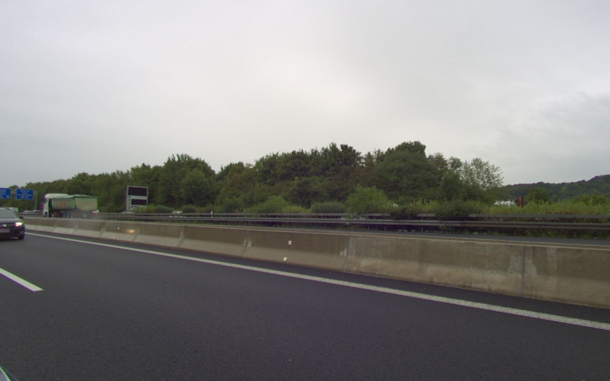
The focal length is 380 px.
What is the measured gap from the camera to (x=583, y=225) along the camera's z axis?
58.8ft

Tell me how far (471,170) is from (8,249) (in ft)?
205

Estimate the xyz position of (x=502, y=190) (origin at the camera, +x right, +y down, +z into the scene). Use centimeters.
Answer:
(3196, 6, 6041)

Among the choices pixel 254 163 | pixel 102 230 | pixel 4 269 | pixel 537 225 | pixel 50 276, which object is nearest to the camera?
pixel 50 276

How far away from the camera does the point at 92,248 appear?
14.0m

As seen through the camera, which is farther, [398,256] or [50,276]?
[50,276]

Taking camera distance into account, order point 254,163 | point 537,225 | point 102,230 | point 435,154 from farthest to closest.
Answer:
1. point 254,163
2. point 435,154
3. point 537,225
4. point 102,230

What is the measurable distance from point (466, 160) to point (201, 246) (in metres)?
60.8

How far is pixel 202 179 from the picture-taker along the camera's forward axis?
248ft

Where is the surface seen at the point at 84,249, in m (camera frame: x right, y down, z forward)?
(-8.16, 2.12, 13.93)

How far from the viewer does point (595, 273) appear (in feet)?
17.6

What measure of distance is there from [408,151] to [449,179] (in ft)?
42.6

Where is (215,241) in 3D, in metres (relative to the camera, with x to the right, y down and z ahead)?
(-2.76, 1.52, 11.62)

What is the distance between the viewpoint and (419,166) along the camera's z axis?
54129 mm

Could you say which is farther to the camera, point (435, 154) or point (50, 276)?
point (435, 154)

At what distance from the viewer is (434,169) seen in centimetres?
5480

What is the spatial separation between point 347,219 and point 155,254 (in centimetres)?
1760

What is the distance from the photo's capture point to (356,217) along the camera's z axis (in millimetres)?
27773

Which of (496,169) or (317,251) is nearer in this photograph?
(317,251)

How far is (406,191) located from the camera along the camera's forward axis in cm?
5185

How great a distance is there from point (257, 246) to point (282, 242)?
1027mm

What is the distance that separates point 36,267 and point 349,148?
186 feet

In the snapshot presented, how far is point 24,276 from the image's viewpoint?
8.17 metres
